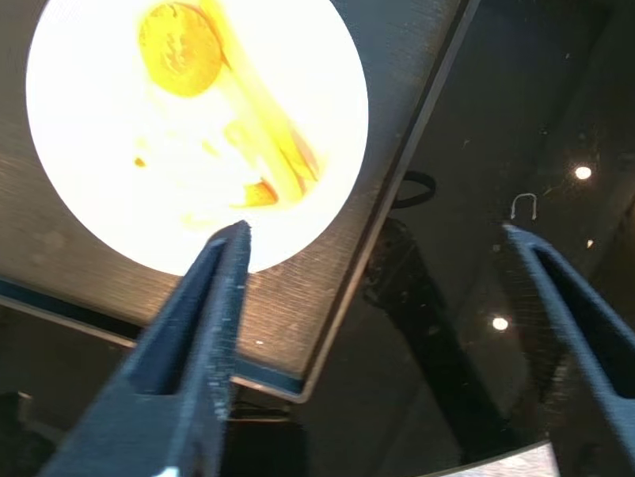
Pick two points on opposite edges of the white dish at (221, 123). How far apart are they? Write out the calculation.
True span: about 12.5 cm
Endpoints: (29, 123), (366, 123)
Span in the image = 366 - 29 = 337 px
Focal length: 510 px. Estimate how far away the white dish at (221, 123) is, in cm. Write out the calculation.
Depth = focal length * true span / span in the image = 510 * 12.5 / 337 = 18.9 cm
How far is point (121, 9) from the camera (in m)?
0.191
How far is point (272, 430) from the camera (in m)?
0.276
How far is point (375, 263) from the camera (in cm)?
25.0
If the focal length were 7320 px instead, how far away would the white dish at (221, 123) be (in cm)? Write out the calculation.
Depth = focal length * true span / span in the image = 7320 * 12.5 / 337 = 271.5 cm
